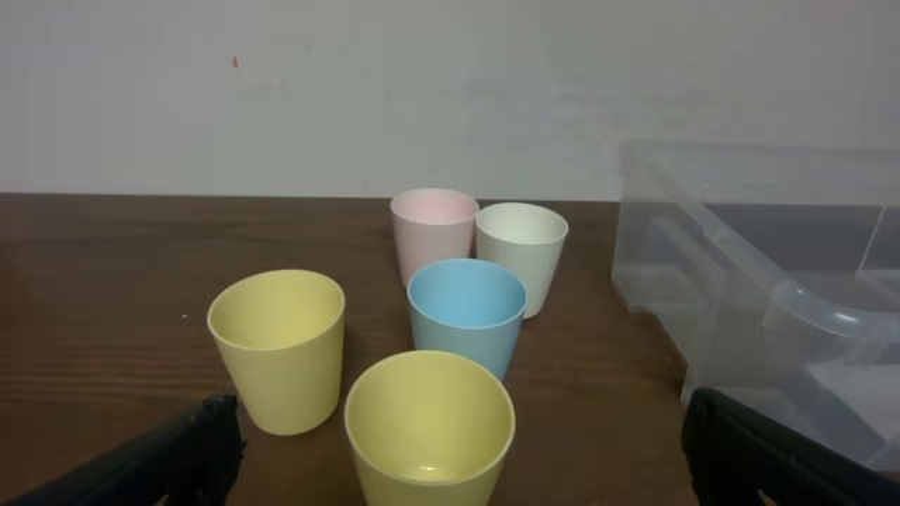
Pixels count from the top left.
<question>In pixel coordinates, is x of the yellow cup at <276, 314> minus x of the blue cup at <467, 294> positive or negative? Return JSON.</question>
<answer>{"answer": "negative"}</answer>
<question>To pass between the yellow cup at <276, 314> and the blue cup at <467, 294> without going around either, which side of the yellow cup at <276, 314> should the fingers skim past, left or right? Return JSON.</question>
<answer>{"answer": "right"}</answer>
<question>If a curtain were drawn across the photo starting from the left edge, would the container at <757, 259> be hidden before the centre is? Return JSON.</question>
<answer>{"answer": "no"}</answer>
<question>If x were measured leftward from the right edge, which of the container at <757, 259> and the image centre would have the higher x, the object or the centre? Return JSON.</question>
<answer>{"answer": "the centre"}</answer>
